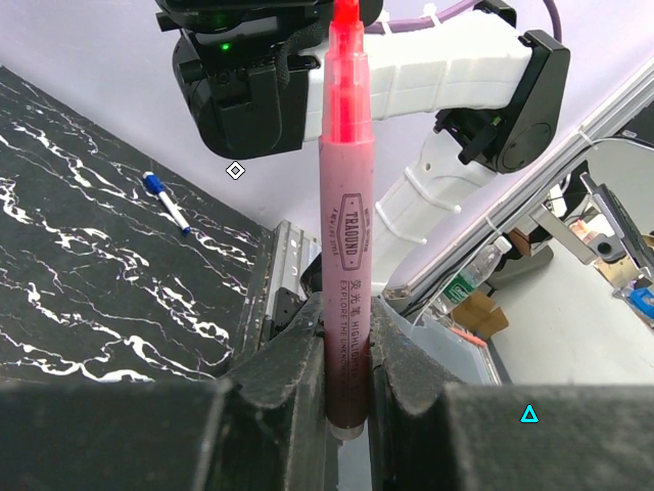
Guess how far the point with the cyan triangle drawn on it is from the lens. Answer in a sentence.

The image puts the point with the cyan triangle drawn on it at a depth of 3.2 centimetres.

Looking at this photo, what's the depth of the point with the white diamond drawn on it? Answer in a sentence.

Relative to the camera, the point with the white diamond drawn on it sits at a depth of 75.1 centimetres.

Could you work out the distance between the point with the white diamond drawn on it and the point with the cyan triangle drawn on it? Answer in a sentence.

In the real scene, the point with the white diamond drawn on it and the point with the cyan triangle drawn on it are separated by 75.1 centimetres, point to point.

